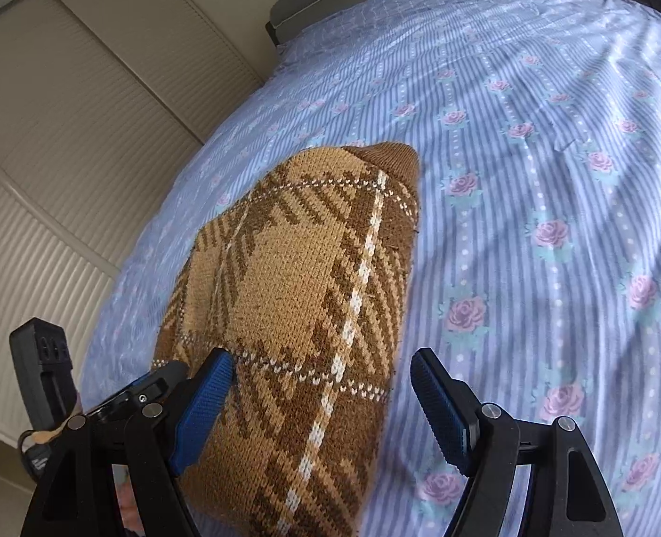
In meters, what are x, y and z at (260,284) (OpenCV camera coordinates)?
(-0.030, 0.007, 0.123)

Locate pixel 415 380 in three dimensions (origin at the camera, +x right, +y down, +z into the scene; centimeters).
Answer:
(3.3, 4.3, 10.3)

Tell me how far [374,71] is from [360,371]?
435 millimetres

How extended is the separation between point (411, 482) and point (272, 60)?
239.7 centimetres

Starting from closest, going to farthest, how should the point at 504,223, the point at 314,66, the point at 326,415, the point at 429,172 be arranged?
the point at 326,415, the point at 504,223, the point at 429,172, the point at 314,66

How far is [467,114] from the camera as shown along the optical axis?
20.1 cm

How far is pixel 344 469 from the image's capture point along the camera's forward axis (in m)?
0.09

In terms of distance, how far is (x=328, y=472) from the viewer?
0.09 m

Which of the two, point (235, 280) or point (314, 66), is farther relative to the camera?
point (314, 66)

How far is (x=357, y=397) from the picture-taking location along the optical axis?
10.1 cm

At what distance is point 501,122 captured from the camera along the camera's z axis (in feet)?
0.57

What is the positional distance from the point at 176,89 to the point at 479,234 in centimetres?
184.8

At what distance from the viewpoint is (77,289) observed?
0.86 meters

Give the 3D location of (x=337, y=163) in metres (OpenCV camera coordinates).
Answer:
(0.004, -0.057, 0.151)

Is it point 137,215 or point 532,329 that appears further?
point 137,215

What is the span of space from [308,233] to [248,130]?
0.53m

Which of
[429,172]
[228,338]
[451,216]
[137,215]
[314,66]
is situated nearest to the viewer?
[228,338]

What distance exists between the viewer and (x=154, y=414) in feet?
0.21

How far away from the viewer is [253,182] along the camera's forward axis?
1.172ft

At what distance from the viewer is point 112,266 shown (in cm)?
101.5

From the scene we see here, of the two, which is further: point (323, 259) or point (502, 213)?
point (502, 213)

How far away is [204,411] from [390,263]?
0.10m

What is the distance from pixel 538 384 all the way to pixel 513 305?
41 millimetres
